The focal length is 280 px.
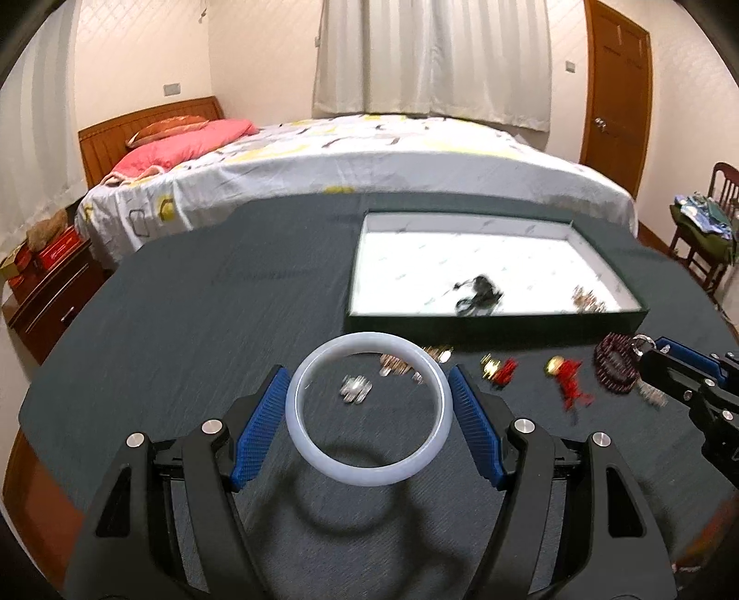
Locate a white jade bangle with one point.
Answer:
(369,471)

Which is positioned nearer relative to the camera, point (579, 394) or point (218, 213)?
point (579, 394)

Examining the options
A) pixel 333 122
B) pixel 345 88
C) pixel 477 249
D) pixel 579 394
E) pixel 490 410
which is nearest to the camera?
pixel 490 410

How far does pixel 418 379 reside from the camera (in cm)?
20.9

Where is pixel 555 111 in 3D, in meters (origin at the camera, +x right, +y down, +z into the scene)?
(1.365, -1.372, 1.419)

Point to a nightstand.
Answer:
(50, 286)

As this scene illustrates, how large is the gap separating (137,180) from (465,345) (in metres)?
1.210

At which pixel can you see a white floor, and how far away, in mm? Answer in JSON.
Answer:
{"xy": [531, 289], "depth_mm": 284}

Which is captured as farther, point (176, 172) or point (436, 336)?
point (176, 172)

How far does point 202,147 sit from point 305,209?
3.155ft

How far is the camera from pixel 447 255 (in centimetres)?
34.1

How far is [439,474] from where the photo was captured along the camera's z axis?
0.151 m

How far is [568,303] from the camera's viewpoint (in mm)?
264

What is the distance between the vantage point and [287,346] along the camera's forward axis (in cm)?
23.8

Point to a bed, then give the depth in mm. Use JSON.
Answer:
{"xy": [350, 162], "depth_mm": 600}

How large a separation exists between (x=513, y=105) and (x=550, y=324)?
1976 mm

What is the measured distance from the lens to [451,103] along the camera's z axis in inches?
59.49

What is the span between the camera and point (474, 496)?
0.136 meters

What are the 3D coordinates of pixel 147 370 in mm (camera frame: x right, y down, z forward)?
(-220, 71, 212)

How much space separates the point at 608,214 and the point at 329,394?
2.664 feet

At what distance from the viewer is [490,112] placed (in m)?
1.484
